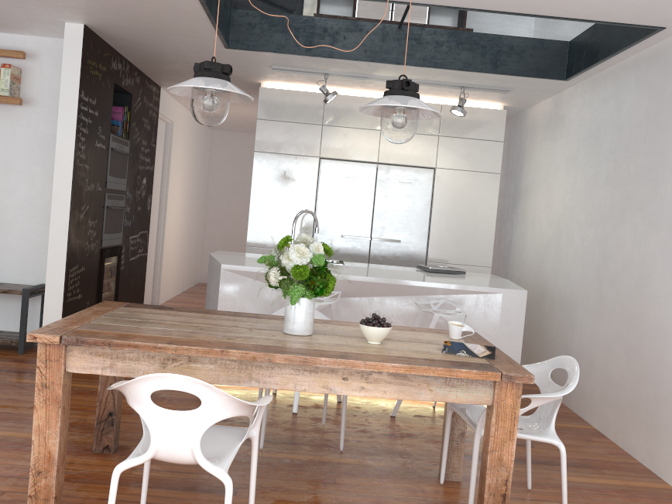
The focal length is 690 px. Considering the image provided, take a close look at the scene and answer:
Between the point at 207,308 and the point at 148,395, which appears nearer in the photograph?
the point at 148,395

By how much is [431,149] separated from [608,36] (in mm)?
2248

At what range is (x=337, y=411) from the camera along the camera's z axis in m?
4.50

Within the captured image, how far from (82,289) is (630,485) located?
413 cm

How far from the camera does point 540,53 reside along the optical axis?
539cm

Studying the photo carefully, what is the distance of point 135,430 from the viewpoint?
12.4 feet

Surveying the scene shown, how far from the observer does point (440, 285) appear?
4.76 m

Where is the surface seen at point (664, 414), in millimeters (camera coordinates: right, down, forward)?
(1804, 892, 3792)

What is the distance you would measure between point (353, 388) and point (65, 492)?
134 centimetres

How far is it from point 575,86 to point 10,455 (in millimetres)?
4767

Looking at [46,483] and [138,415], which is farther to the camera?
[138,415]

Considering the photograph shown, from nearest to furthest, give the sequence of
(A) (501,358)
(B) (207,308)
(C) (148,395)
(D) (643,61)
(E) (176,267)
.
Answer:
(C) (148,395), (A) (501,358), (D) (643,61), (B) (207,308), (E) (176,267)

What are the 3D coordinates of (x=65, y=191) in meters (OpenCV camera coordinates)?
(-2.00, -0.45, 5.06)

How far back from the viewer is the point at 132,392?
230cm

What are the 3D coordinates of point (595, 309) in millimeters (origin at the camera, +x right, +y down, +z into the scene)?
(1814, 400, 4810)

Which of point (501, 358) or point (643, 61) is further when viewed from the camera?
point (643, 61)

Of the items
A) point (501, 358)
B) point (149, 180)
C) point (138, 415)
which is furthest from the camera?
point (149, 180)

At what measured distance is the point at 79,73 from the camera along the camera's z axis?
502cm

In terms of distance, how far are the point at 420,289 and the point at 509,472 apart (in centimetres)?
221

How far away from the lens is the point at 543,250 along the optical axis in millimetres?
5994

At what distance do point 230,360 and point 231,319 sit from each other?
0.66 meters

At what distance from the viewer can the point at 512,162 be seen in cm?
719

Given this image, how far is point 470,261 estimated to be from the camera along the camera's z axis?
6.69m
